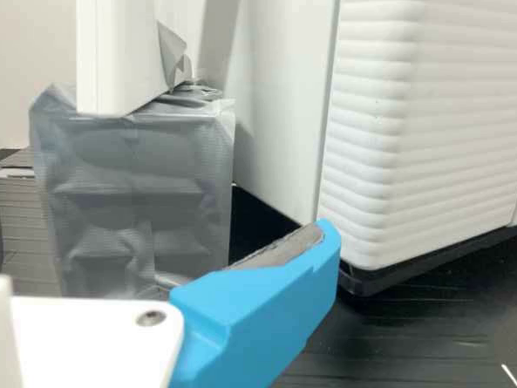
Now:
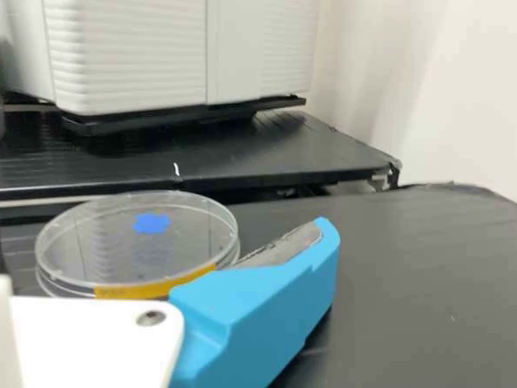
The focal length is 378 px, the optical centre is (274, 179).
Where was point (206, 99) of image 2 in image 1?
[512, 219]
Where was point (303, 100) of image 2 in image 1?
out of view
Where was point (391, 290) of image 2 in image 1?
out of view
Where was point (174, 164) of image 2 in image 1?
[501, 362]
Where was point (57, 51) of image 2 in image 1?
[342, 173]
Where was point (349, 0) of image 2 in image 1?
out of view
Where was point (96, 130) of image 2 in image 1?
[373, 286]
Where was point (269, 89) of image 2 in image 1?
out of view
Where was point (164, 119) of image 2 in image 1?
[451, 254]
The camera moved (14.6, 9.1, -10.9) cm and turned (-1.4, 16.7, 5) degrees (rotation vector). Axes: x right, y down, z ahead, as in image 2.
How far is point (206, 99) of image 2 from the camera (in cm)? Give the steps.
In image 1: (512, 219)
Lens distortion: small
Without the rotation = (512, 219) rotated by (1.4, -16.7, -5) degrees = (380, 191)
Disparity in x = 380 - 206 = 174 px
Pixels from centre = 380 - 274 = 106 px
Depth = (focal length * move right - pixels from centre * move ahead) / disparity = (378 * 14.6 - 106 * (-10.9)) / 174 = (5518.8 - (-1155.4)) / 174 = 6674.2 / 174 = 38.4 cm
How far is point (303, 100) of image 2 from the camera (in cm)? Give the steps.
In image 1: out of view, so can't triangulate
Estimated depth ~ 52.8 cm
